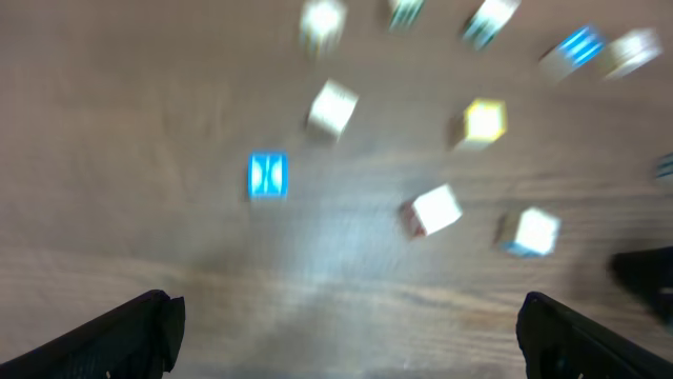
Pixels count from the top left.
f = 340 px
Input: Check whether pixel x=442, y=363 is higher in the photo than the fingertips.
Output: no
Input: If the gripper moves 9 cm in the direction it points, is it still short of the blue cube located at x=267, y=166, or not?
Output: yes
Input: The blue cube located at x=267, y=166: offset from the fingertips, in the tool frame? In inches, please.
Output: left: 2.2 in, down: 1.3 in and forward: 7.3 in
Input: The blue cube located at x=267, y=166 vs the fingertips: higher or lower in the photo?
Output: higher
